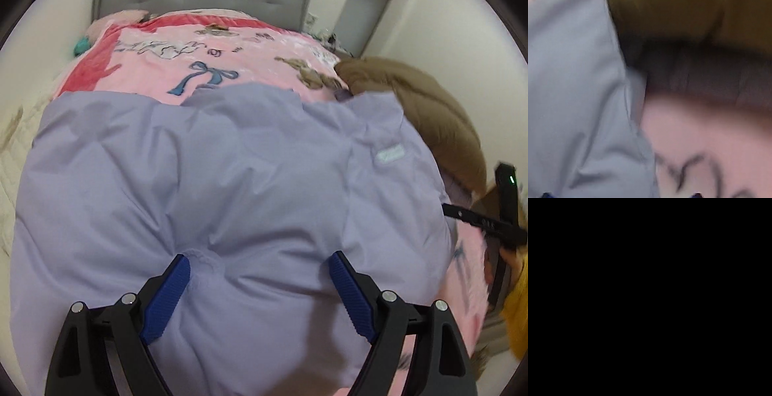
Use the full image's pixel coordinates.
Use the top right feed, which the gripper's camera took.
Between pixel (676,25) and pixel (578,85), the greater distance from the camera belongs to pixel (676,25).
Of pixel (735,148) and pixel (537,94), the shallower in depth is pixel (537,94).
Of the two, pixel (676,87) and pixel (597,64), the one nearest the camera is pixel (597,64).
Pixel (752,174) is at a depth of 16.6cm.
The 3D distance between pixel (597,64) and pixel (578,85) comes to 1.8cm.
The Euclidean distance from pixel (735,148) to pixel (676,87) measures 8.1cm.
